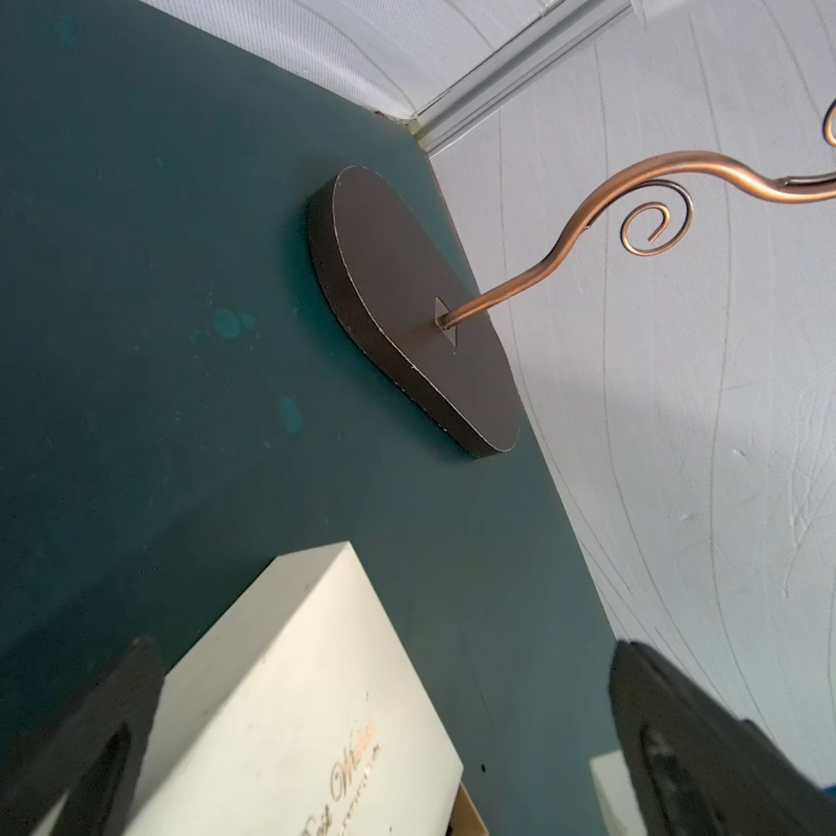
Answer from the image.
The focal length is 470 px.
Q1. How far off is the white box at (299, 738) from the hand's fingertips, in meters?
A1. 0.038 m

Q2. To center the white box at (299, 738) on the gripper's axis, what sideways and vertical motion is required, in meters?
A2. left: 0.022 m, then down: 0.030 m

